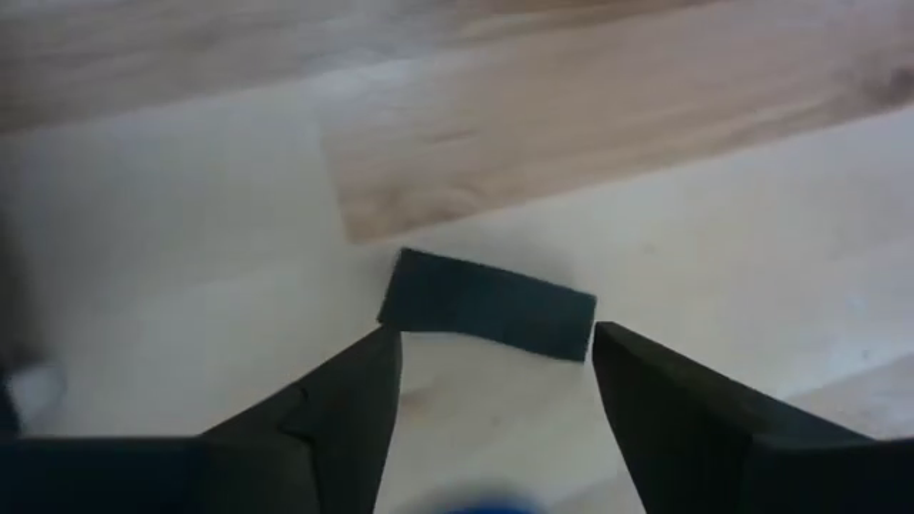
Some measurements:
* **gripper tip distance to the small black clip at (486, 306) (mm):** 18
